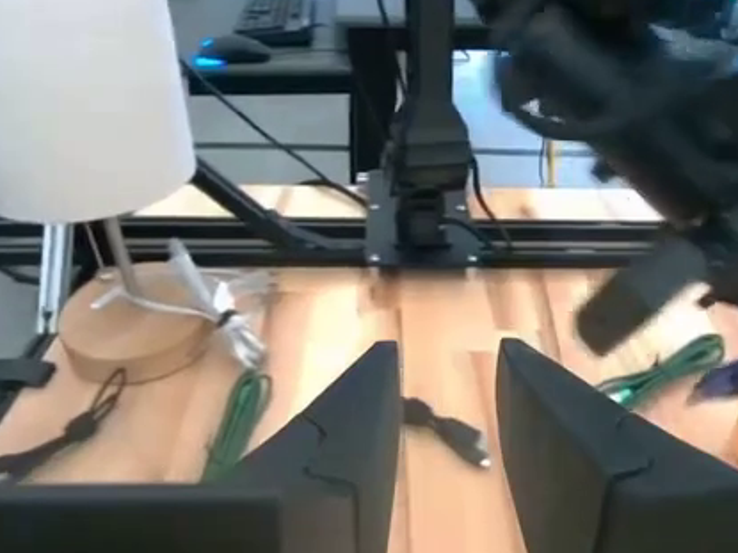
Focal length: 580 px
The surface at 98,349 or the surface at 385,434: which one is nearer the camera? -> The surface at 385,434
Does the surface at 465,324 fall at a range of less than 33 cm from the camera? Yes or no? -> No
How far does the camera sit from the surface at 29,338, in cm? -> 56.4 cm
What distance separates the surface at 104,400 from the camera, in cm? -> 49.8 cm
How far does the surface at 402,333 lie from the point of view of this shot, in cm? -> 57.0 cm
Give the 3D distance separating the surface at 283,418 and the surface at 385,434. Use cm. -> 43.3 cm
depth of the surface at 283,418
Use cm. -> 48.9 cm
